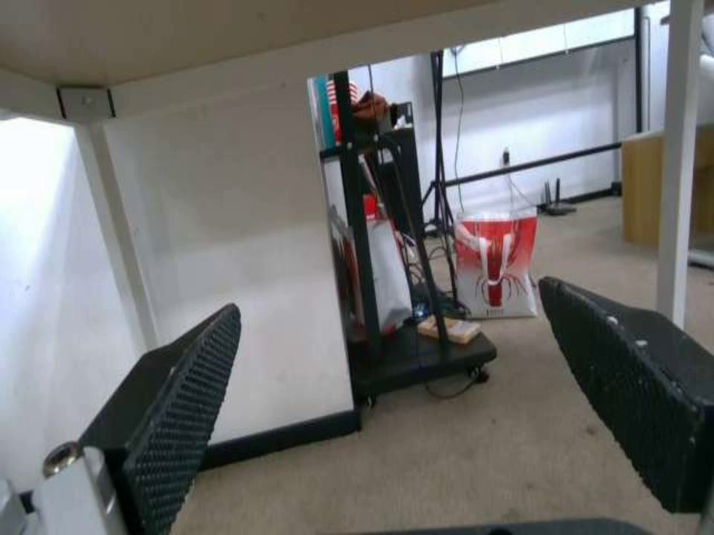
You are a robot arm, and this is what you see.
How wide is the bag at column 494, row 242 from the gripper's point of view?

0.9 feet

